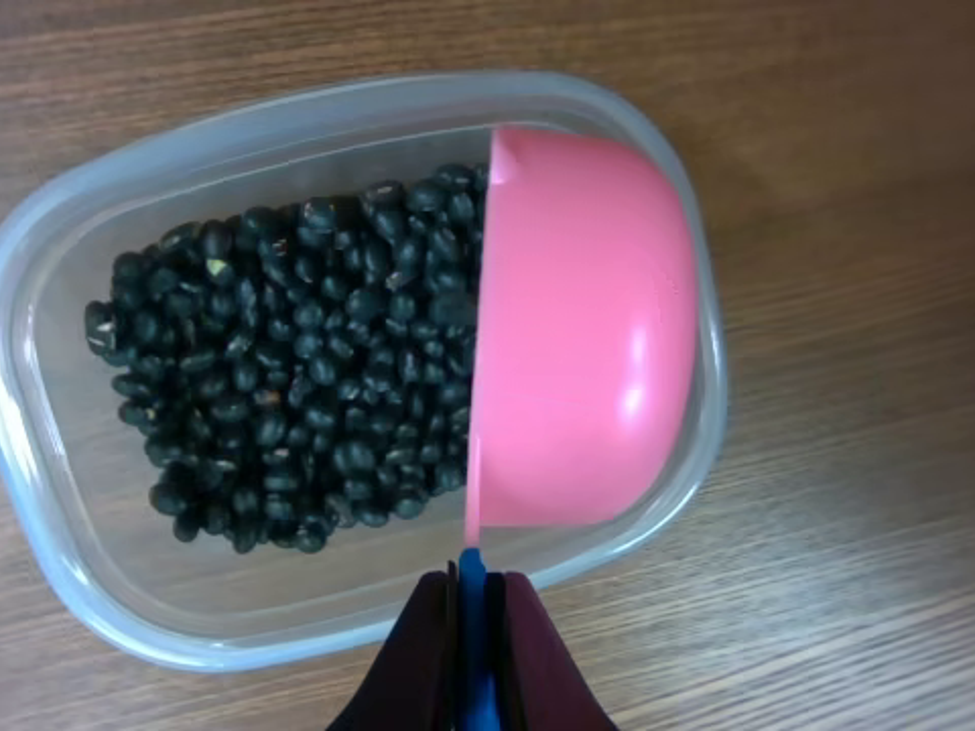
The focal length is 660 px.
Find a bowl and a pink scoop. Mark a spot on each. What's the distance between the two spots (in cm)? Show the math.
Bowl: pixel (273, 589), depth ≈ 22.1 cm
Pink scoop: pixel (586, 354), depth ≈ 9.6 cm
Offset across the image ≈ 11.5 cm
Depth offset = 22.1 - 9.6 = 12.5 cm
Distance = √(offset across the image² + depth offset²) = √(11.5² + 12.5²) = 17.0 cm
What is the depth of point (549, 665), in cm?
6.6
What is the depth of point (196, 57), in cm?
19.8
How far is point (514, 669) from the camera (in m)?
0.066
